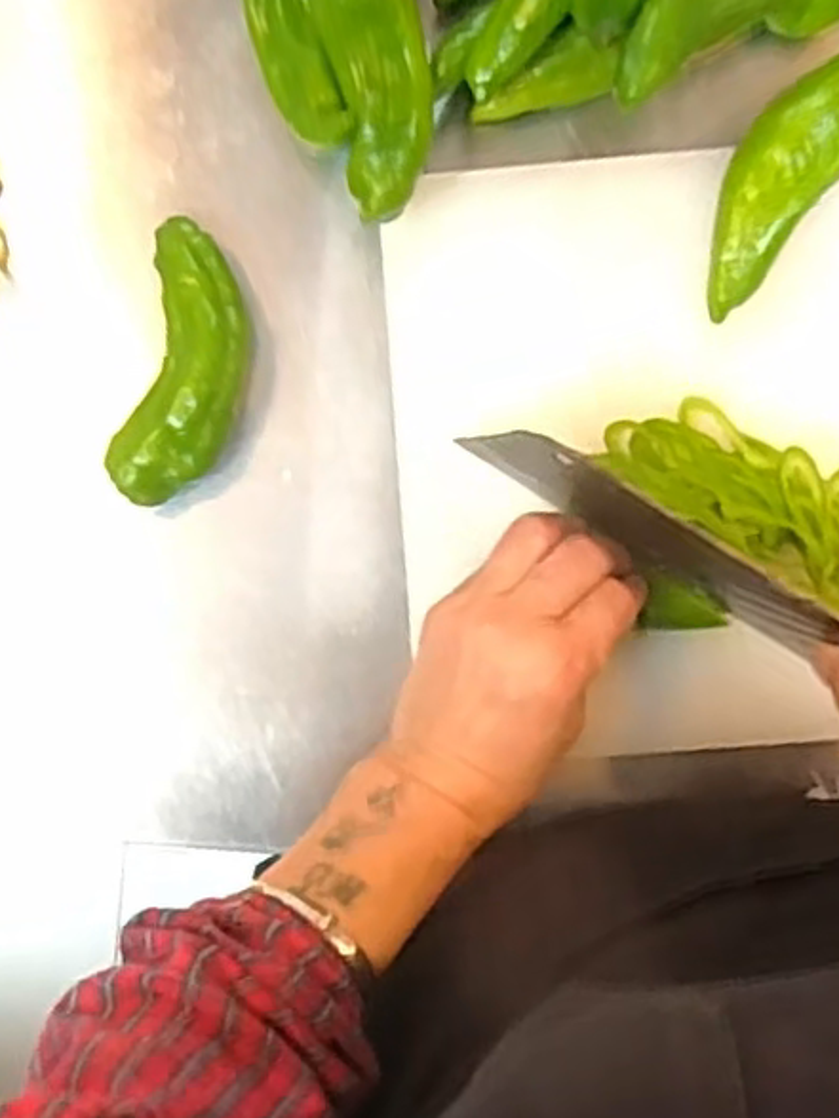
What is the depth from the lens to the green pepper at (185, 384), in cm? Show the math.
Edges: (199, 225), (135, 506)
Physical size across the view ≈ 12.8 cm
Apparent size = √((199 - 135)² + (506 - 225)²) = 288 px
Focal length ≈ 1150 px
Distance from the camera = focal length · physical size / apparent size = 1150 · 12.8 / 288 = 51.1 cm
